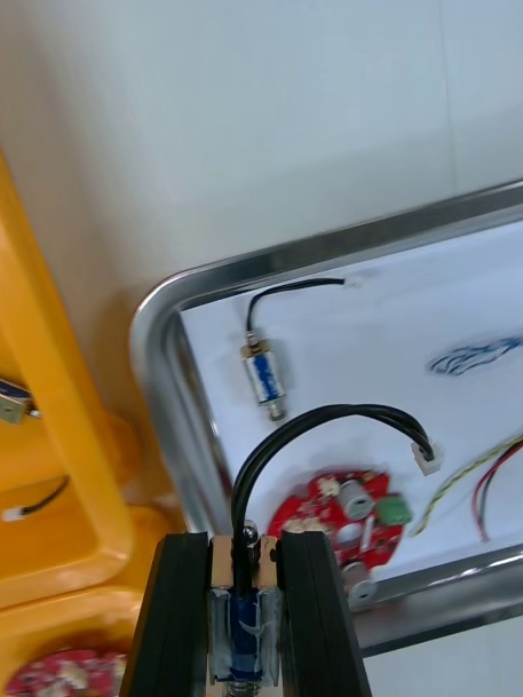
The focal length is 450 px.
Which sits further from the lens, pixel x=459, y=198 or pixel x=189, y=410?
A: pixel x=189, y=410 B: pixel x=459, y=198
A

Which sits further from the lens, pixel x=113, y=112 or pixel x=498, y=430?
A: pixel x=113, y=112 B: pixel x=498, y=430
B

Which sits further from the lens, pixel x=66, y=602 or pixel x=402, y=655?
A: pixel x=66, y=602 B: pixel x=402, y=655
B

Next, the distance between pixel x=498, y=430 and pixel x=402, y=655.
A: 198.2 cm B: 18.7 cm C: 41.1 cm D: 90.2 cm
B

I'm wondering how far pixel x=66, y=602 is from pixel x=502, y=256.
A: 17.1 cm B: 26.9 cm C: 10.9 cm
B

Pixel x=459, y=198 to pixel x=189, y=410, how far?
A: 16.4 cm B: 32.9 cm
A

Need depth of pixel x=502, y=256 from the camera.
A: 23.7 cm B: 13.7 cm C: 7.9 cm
A

